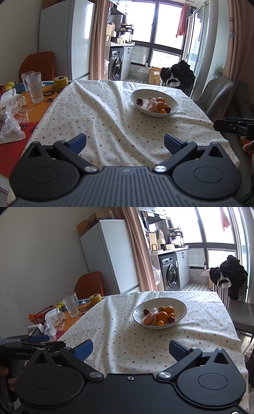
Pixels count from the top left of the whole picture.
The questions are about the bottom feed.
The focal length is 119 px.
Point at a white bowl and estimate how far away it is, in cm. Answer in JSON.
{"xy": [180, 304], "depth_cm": 44.4}
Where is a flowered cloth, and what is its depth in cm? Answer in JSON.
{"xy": [120, 334], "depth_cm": 43.0}
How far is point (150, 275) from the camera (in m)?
1.490
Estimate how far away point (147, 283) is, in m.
1.481
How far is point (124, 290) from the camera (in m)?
1.347
